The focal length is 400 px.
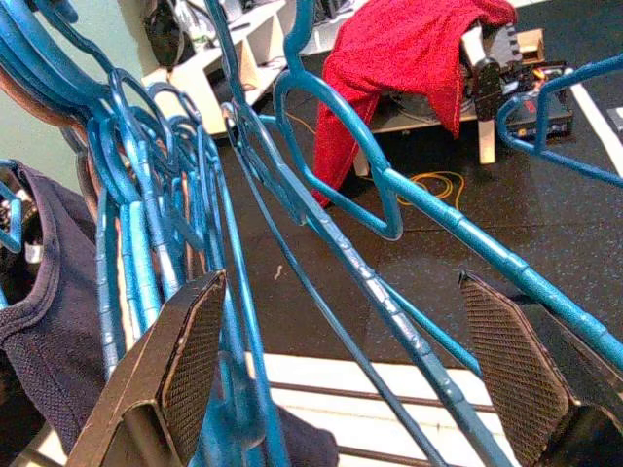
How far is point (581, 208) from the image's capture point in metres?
1.044

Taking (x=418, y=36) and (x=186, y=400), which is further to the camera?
(x=418, y=36)

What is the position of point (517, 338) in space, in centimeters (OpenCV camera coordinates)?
(4.1, 2.2, 7.9)

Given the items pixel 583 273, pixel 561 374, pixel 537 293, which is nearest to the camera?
pixel 561 374

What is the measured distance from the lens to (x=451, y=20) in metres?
1.051

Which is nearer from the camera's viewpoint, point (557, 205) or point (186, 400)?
point (186, 400)

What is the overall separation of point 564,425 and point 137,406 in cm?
7.2

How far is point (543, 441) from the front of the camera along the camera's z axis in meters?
0.074

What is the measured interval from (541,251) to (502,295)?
103.4 cm

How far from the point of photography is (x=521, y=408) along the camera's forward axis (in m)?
0.078

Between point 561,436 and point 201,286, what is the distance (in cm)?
8.0

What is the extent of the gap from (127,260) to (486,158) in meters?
1.356

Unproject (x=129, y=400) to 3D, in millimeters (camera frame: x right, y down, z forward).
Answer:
(-31, 29, 66)

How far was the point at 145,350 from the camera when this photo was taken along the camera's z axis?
0.076 meters

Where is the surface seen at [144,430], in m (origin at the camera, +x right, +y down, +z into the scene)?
(-0.029, 0.034, 0.066)

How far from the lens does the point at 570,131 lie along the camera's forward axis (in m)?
1.323

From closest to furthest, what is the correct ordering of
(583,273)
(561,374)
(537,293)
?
(561,374)
(537,293)
(583,273)

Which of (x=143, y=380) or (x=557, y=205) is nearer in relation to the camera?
(x=143, y=380)

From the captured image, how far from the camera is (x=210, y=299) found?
0.094 m

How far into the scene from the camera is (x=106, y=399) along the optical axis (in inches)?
2.66

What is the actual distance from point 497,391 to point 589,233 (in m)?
1.091

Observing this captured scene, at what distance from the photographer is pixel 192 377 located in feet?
0.255

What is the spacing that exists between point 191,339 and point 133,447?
0.069ft
